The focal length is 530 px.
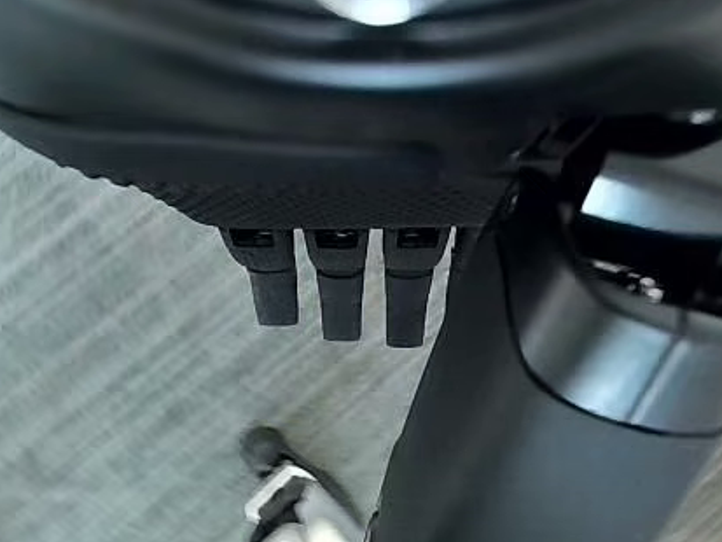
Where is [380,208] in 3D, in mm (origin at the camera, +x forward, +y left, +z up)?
(89, -3, 10)

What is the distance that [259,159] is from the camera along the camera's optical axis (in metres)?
0.065

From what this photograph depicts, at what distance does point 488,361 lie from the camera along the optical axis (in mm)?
60

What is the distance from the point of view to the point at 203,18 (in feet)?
0.166

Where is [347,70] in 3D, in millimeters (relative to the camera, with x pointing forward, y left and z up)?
(52, 1, 18)

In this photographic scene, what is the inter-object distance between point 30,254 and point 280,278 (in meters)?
0.596

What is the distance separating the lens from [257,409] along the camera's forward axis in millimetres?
656

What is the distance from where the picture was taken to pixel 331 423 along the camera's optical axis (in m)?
0.668

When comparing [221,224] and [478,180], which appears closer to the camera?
[478,180]

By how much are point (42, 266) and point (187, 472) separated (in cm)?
29.6

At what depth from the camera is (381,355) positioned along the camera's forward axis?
67.9 cm

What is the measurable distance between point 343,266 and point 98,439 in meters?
0.594

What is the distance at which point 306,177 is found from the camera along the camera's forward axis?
0.223 ft

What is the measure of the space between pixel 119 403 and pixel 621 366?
68.1 cm

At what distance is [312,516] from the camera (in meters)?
0.604

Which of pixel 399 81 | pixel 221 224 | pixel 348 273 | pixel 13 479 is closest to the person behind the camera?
pixel 399 81

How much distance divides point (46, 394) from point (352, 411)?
363 millimetres

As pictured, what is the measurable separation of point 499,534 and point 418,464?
1.4 centimetres

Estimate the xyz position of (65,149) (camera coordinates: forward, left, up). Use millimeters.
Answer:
(66, 35, 14)

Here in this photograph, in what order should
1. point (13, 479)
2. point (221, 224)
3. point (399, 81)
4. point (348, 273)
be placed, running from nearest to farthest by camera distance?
1. point (399, 81)
2. point (221, 224)
3. point (348, 273)
4. point (13, 479)

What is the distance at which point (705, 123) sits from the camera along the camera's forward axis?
2.28 inches

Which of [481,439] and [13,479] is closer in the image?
[481,439]

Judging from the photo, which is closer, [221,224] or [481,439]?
[481,439]
